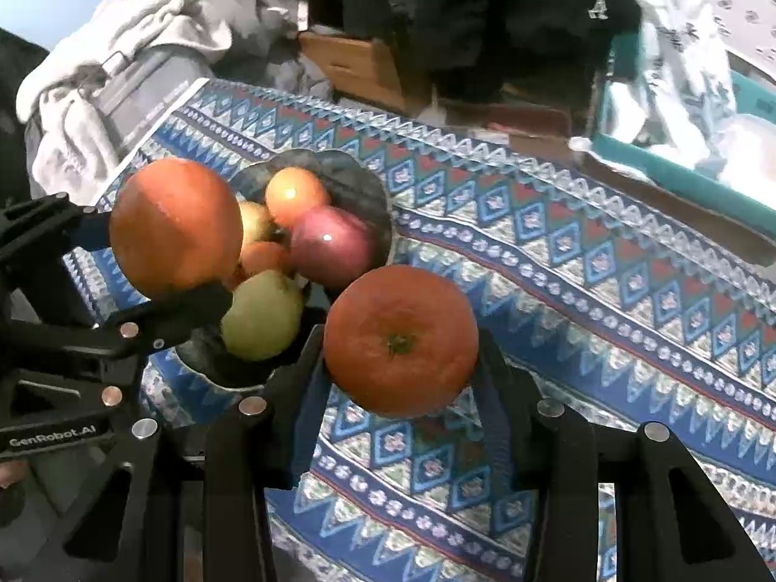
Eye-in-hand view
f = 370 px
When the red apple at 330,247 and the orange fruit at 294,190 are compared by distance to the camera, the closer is the red apple.
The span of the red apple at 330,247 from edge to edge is 6.6 centimeters.
